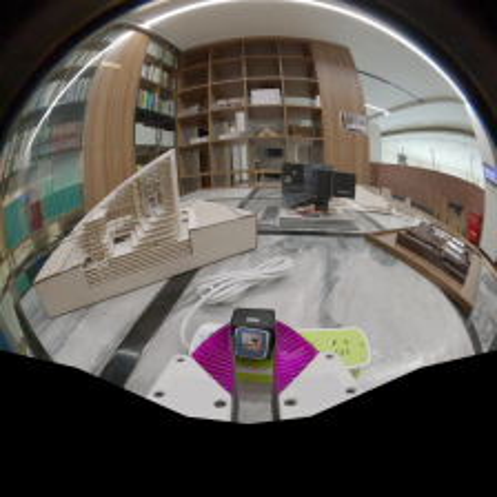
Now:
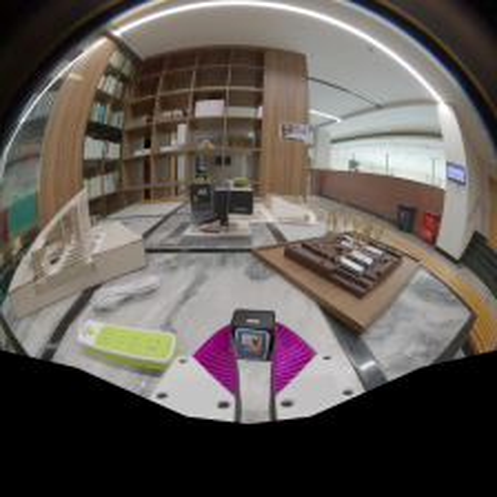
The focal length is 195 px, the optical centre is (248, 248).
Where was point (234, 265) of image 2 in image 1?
[356, 249]
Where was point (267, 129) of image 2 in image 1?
[327, 119]
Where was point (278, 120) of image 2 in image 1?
[337, 110]
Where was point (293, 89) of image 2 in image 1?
[346, 80]
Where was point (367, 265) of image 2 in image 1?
[460, 254]
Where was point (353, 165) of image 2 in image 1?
[402, 159]
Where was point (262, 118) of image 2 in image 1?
[322, 108]
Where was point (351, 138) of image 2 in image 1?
[400, 132]
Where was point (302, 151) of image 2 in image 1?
[363, 143]
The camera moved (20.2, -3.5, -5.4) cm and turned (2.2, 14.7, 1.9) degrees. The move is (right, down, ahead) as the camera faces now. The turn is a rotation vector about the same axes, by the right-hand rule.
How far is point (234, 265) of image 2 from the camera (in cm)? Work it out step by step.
Same point in image 1: (356, 249)
Lens distortion: too large to triangulate
Estimated depth ≈ 56.7 cm
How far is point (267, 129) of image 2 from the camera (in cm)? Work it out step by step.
Same point in image 1: (327, 119)
Lens distortion: too large to triangulate
Estimated depth ≈ 243.3 cm
